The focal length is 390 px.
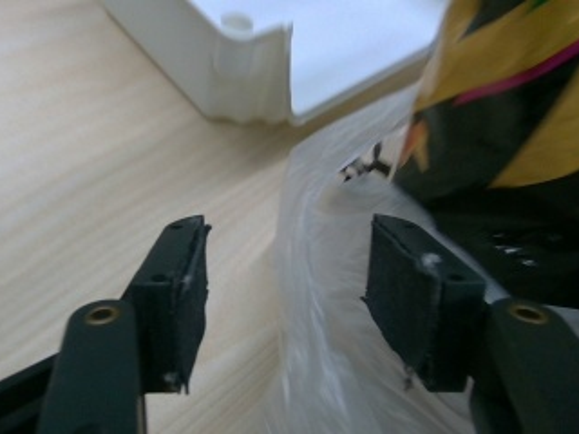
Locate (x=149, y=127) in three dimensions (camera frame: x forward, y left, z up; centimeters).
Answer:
(24.1, 8.9, 5.7)

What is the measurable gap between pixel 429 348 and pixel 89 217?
0.608ft

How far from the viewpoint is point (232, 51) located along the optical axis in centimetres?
18.9

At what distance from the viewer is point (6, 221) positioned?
0.19 m

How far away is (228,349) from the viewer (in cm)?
18.6

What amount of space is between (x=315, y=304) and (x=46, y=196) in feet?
0.51

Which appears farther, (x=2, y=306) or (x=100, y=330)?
(x=2, y=306)

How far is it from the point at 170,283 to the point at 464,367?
0.190ft

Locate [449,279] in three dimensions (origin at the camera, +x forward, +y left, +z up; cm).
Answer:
(7.4, -2.9, -1.1)

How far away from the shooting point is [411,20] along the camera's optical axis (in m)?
0.36

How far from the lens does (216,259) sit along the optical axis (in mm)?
207

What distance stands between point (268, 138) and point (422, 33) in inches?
7.54

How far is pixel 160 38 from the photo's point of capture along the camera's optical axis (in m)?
0.24

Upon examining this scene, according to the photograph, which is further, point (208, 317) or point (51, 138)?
point (51, 138)

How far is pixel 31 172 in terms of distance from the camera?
0.682ft

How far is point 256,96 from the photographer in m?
0.23

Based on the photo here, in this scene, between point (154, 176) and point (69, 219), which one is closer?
point (69, 219)
